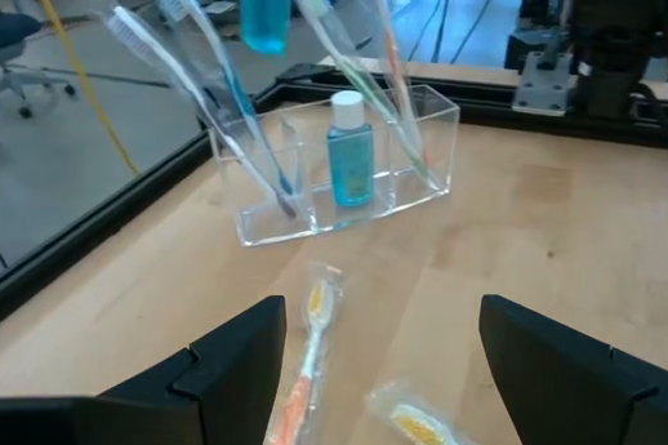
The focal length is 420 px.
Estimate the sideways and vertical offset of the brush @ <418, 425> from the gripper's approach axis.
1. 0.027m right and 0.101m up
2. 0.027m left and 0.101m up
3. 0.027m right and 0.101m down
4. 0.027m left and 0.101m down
3
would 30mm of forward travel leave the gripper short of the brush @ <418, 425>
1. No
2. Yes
2
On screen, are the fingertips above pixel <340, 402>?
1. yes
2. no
1
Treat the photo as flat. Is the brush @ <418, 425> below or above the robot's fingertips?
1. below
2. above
1
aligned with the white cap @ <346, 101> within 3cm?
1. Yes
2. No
2
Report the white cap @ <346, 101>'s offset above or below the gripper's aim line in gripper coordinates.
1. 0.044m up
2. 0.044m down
1
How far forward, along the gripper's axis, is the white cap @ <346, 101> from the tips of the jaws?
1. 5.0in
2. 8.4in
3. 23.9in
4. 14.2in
2
